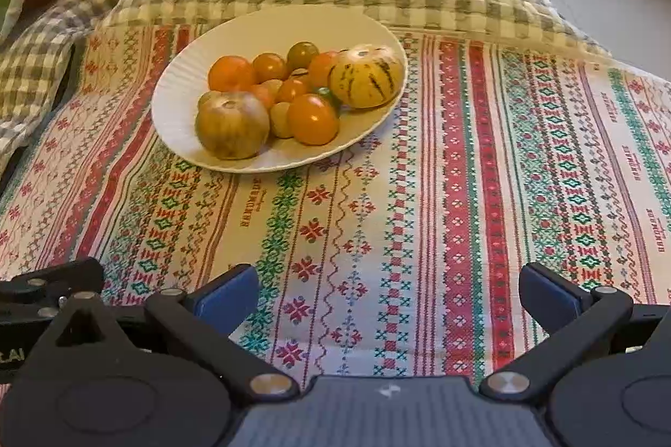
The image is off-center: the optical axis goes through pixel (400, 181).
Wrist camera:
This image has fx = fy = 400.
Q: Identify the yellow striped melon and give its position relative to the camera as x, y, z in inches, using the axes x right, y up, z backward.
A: (-0.5, 2.5, -10.2)
